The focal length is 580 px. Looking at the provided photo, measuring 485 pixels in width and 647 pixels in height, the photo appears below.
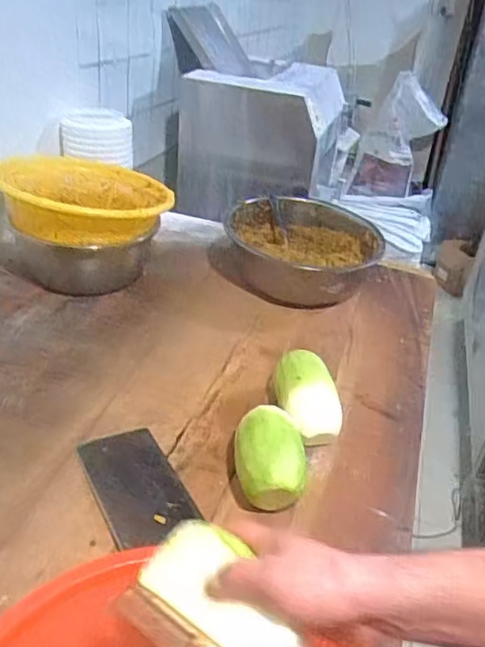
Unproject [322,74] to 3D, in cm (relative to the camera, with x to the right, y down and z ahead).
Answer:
(26.1, -80.9, 191.0)

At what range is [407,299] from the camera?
115.1cm

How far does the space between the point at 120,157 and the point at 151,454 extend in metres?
0.956

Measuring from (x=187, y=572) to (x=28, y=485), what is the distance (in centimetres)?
30.9

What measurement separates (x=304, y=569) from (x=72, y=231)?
812mm

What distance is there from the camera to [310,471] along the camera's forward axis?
749 mm

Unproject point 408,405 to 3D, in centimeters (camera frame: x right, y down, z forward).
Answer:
(25.8, 12.8, 89.0)

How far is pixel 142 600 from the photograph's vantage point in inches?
15.88

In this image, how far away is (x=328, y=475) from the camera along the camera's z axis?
727 mm

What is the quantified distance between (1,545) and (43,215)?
0.589 meters

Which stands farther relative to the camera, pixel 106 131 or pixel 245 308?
pixel 106 131

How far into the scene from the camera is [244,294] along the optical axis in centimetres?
112.4

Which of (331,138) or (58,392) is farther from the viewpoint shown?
(331,138)

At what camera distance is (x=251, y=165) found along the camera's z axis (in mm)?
2077

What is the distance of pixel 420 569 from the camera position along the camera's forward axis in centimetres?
37.1

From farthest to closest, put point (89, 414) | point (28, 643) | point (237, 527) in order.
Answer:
point (89, 414)
point (237, 527)
point (28, 643)

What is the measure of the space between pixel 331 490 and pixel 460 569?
13.76 inches

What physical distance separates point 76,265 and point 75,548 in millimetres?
601

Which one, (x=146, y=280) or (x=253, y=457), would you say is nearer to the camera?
(x=253, y=457)

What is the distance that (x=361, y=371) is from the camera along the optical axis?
946 mm

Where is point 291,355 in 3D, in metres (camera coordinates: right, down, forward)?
(0.072, 0.047, 0.843)

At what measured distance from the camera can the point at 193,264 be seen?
4.101 ft

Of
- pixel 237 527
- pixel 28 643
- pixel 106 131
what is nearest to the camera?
pixel 28 643
